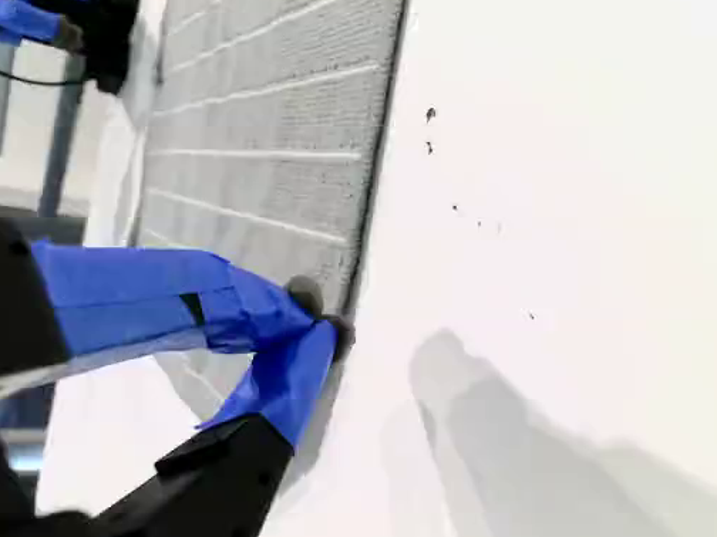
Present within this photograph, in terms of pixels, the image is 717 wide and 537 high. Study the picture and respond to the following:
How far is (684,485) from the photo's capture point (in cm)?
9.2

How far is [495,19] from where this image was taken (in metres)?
0.142

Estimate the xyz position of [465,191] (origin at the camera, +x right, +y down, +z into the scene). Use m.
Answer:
(0.024, -0.017, 0.142)

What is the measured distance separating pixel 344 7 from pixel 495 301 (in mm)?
121

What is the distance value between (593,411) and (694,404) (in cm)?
1.8

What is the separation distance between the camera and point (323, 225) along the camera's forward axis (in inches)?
7.64

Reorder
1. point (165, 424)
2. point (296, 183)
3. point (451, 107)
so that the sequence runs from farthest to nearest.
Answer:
point (165, 424) > point (296, 183) > point (451, 107)

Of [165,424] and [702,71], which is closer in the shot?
[702,71]

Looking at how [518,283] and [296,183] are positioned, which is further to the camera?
[296,183]

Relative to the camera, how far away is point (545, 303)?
0.118m

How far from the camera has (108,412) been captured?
43.4 centimetres

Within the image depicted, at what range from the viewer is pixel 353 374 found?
0.171 meters

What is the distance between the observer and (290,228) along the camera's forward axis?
215 millimetres

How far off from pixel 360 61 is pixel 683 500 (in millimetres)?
143

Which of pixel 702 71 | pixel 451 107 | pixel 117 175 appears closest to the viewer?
pixel 702 71

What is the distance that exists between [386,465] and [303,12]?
165 millimetres

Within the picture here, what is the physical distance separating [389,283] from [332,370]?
0.034 metres

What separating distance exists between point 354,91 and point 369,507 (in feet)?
0.379

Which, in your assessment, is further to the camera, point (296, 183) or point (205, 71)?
point (205, 71)

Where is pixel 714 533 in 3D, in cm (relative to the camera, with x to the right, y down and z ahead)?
(4.9, 3.6, 8.7)

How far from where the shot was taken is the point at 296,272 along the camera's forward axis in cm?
20.5

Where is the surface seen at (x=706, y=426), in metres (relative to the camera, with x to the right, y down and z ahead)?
(0.049, 0.022, 0.090)

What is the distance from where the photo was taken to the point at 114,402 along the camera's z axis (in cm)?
42.5
